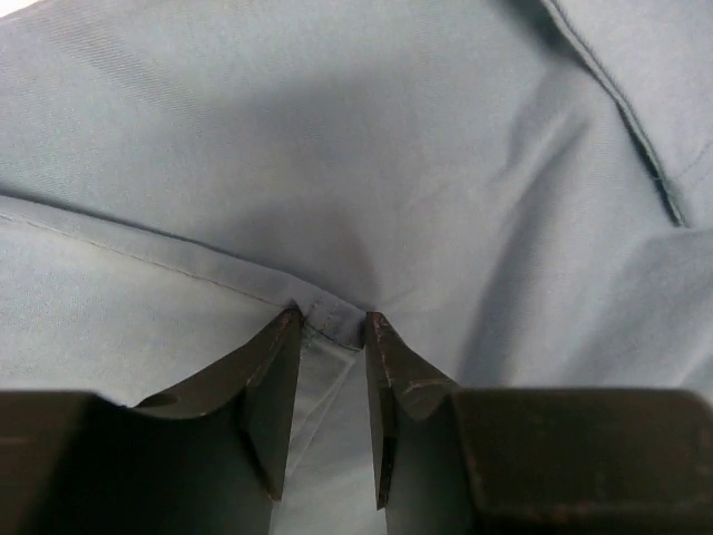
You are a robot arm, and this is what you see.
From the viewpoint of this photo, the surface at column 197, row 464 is 6.1 centimeters away.
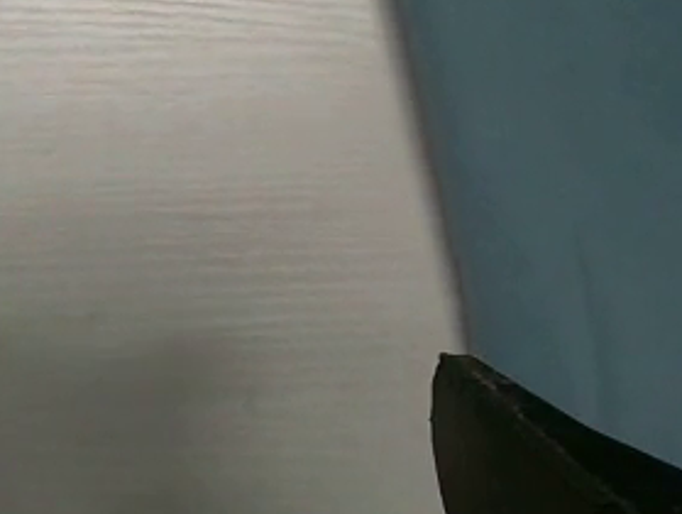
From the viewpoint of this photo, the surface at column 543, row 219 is 27.0 centimeters away.
